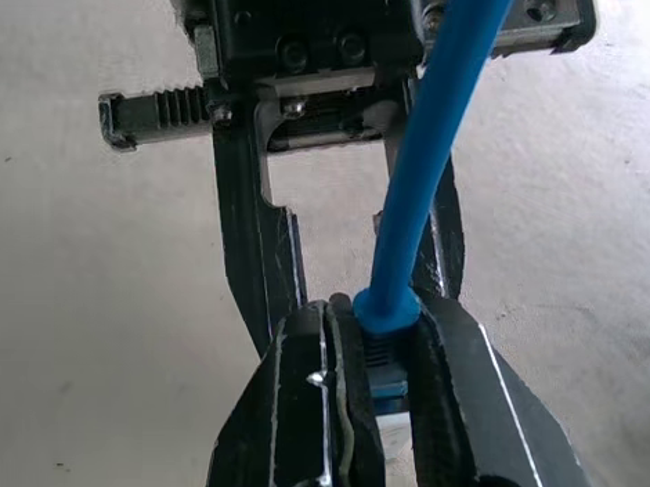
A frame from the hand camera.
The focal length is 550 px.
Of the two, the spot at pixel column 299, row 375 and the spot at pixel column 252, row 20, the farther is the spot at pixel column 252, row 20.
The distance from the camera to the spot at pixel column 458, row 270 is 120 millimeters.
Out of the spot at pixel column 368, row 90 and the spot at pixel column 61, row 71, the one further from the camera is the spot at pixel column 61, row 71.
Relative to the camera, the spot at pixel column 67, row 170 sits at a depth of 176 millimeters.
From where the picture was taken, the spot at pixel column 412, row 194 is about 67 millimeters away.
Taking depth into account, the spot at pixel column 299, row 375 and the spot at pixel column 458, row 270 are 62 millimeters apart.
